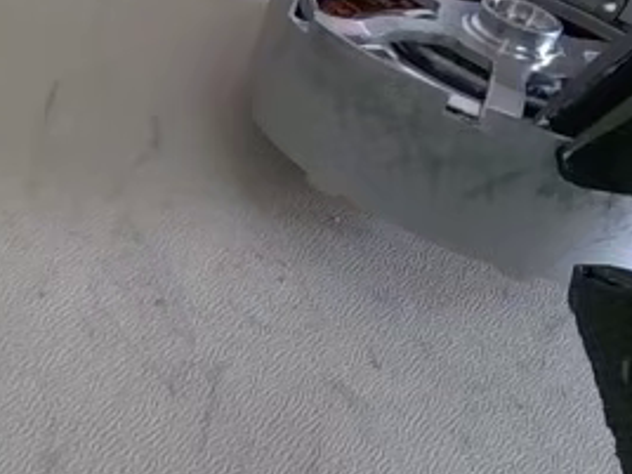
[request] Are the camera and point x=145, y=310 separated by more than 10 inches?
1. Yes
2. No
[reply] 2.
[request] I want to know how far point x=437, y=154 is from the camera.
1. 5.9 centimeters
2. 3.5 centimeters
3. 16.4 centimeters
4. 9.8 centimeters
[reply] 3.
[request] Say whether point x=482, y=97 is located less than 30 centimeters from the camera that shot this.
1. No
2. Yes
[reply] 2.
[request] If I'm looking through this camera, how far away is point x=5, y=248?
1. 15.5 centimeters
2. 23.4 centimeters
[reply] 1.
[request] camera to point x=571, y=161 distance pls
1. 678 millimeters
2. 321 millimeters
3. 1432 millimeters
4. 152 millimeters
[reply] 4.
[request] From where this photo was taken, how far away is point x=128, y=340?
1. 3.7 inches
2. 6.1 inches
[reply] 2.
